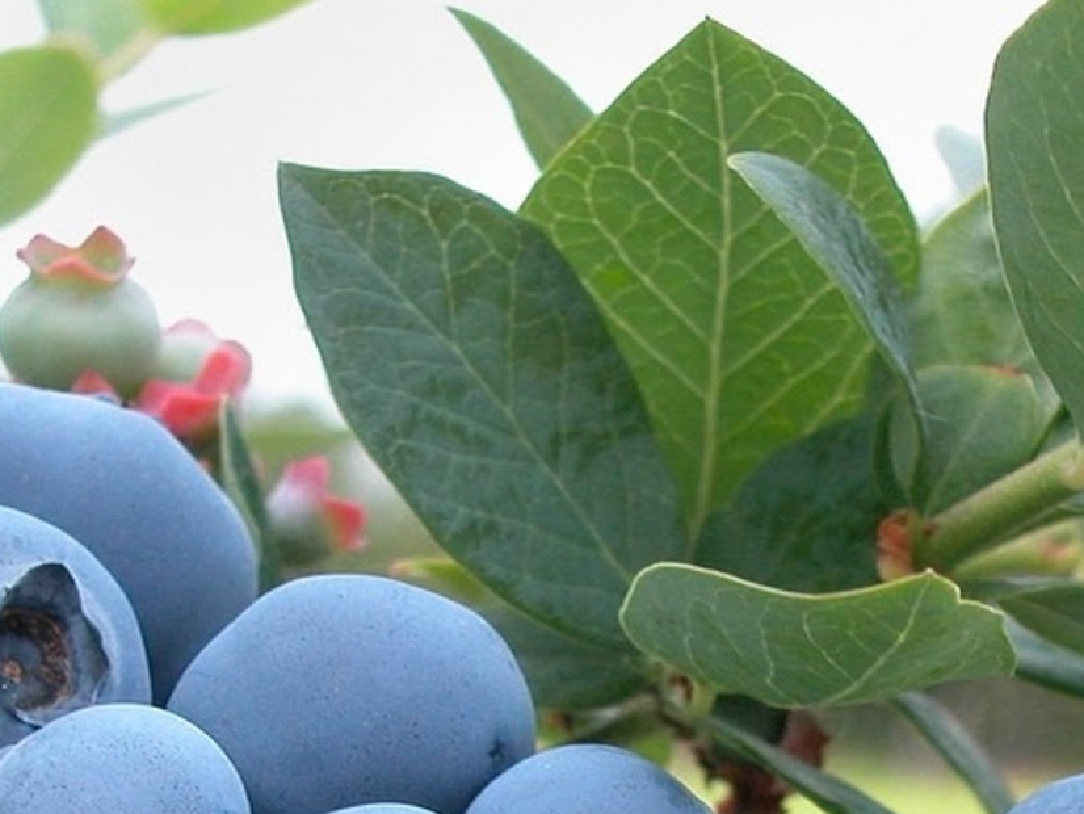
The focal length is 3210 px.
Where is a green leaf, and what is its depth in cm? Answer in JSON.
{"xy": [723, 252], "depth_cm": 15.2}
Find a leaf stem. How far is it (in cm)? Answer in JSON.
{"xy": [1007, 506], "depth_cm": 15.0}
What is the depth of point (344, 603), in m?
0.13
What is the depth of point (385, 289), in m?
0.14
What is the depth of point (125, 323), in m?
0.17
